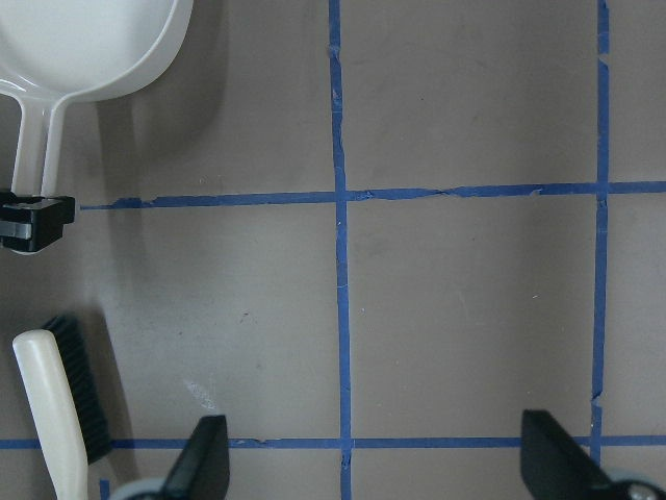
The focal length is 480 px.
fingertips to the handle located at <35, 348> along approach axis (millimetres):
254
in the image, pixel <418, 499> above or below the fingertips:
below
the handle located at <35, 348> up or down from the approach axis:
down
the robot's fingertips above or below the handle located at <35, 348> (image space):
below
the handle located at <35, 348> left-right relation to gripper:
left
